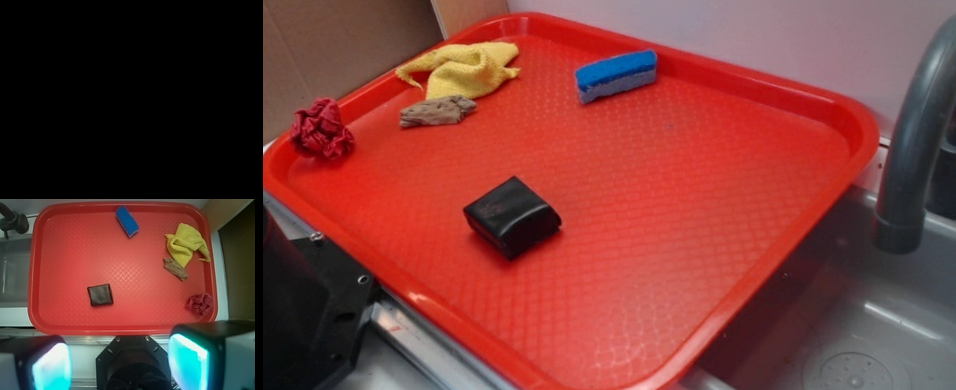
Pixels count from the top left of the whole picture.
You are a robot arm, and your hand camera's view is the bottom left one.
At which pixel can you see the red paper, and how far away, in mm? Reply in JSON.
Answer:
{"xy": [199, 302], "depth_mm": 274}

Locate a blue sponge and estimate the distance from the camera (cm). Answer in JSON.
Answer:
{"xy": [127, 221], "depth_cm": 29.9}

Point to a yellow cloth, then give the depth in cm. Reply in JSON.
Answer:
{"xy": [185, 245], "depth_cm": 28.2}

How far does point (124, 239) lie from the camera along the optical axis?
30.9 cm

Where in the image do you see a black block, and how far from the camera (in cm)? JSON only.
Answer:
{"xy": [100, 295], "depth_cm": 28.2}

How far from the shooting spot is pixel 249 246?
25.0cm

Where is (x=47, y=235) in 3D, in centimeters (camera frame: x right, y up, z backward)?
(-18.7, 13.9, -29.9)

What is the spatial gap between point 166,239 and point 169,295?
133 millimetres

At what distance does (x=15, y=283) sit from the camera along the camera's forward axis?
0.936 ft

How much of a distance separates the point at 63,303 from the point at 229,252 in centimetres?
39.7

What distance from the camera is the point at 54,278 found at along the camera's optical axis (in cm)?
29.0

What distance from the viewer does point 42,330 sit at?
26.6 centimetres

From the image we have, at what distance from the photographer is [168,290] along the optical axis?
303 millimetres

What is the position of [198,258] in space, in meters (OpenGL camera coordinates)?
(0.167, 0.085, -0.316)

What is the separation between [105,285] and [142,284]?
0.081 m

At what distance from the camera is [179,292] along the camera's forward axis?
304 mm

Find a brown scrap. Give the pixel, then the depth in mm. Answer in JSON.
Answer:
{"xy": [175, 269], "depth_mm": 296}

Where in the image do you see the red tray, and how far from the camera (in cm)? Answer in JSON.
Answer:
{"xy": [71, 258], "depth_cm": 29.7}

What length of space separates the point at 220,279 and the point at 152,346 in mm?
229

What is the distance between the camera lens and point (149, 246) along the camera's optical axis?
1.018ft
